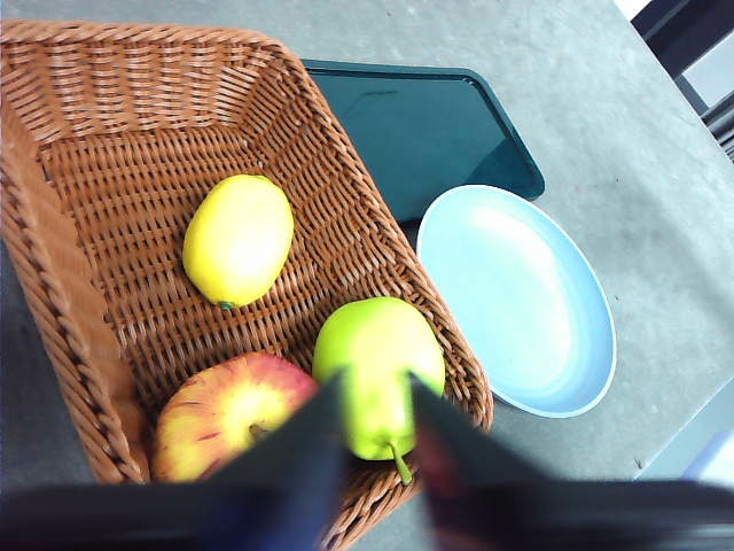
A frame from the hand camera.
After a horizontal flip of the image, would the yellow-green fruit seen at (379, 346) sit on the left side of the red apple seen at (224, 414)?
Yes.
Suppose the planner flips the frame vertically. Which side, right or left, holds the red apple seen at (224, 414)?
Left.
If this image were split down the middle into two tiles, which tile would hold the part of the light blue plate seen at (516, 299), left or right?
Right.
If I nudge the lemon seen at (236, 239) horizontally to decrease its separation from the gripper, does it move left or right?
Right.
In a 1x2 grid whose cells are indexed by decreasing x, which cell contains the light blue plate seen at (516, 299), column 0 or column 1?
Column 0.
